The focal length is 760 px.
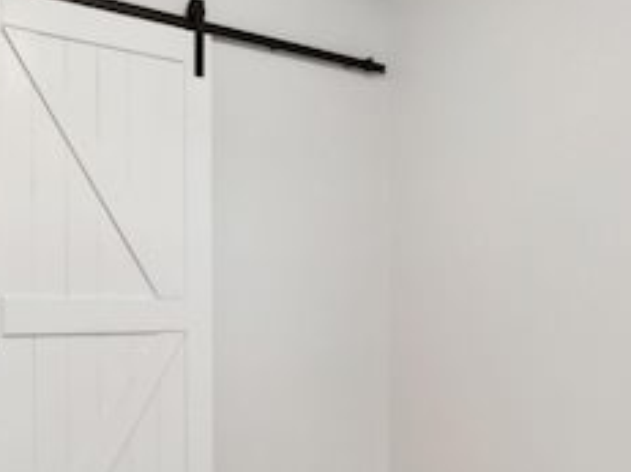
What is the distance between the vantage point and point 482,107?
3.38 metres

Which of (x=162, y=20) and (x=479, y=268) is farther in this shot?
(x=479, y=268)

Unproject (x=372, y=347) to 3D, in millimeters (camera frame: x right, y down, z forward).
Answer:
(228, 513, 3579)

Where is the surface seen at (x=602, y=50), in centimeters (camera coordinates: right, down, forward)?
(95, -64, 303)

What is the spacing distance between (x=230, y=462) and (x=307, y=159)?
132cm

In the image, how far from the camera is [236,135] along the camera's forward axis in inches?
123

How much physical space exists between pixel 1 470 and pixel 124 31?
5.19ft

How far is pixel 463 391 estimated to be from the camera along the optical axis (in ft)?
11.0

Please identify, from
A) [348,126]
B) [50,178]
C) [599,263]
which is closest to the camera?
[50,178]

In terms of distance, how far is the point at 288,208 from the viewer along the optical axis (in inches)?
130

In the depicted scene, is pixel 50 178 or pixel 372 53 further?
pixel 372 53

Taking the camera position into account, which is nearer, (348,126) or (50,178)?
(50,178)

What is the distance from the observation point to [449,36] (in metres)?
3.52

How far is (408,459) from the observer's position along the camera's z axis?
3521 millimetres

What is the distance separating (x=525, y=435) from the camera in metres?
3.15

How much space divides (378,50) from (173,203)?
1.40 metres

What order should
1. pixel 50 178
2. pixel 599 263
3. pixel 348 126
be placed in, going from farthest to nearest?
pixel 348 126 → pixel 599 263 → pixel 50 178

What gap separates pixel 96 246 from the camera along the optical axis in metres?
2.58

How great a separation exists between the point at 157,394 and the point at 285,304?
2.49 ft

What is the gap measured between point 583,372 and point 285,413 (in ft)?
3.64

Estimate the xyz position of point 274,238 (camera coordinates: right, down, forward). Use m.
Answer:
(-0.19, 0.02, 3.24)

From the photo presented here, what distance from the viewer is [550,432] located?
10.1 ft

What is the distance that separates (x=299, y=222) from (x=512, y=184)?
32.7 inches
